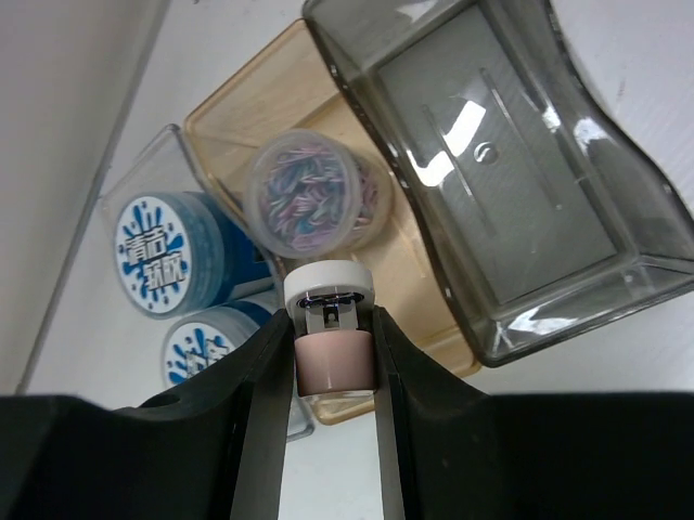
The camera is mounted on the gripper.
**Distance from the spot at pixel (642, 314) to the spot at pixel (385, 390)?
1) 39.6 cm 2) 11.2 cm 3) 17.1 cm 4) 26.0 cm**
3)

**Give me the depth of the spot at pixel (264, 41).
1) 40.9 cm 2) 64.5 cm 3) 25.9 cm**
3)

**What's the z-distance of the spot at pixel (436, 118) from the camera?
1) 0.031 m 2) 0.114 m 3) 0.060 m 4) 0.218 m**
4)

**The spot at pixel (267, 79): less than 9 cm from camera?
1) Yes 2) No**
2)

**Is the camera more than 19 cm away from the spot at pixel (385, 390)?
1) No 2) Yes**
1)

